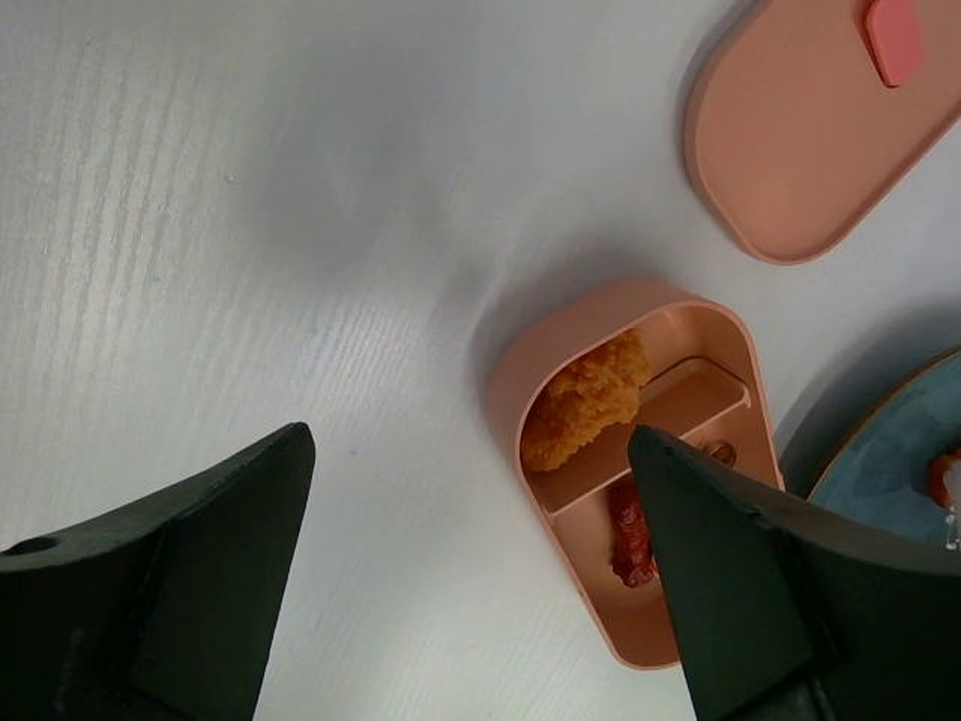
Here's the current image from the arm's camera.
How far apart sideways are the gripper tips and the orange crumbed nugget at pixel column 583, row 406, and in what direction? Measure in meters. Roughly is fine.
0.04 meters right.
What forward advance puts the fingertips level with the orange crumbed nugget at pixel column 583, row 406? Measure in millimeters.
46 millimeters.
